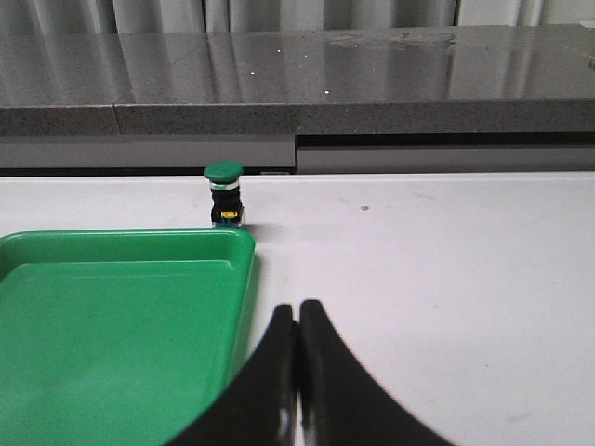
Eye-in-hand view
nearer the camera? the point at (214, 107) or the point at (478, 375)
Answer: The point at (478, 375).
Distance of the point at (33, 334) from camera < 0.8 m? Yes or no?
Answer: Yes.
Would the point at (488, 353) be farther from the viewpoint than the point at (161, 100)? Yes or no?
Answer: No.
Let me check the distance from the point at (184, 26) to the point at (378, 321).
Answer: 0.980 m.
Please identify which of the point at (184, 26) and the point at (378, 321) is nearest the camera.
Answer: The point at (378, 321).
How far from the point at (478, 375) is the point at (161, 100)?
Answer: 0.472 m.
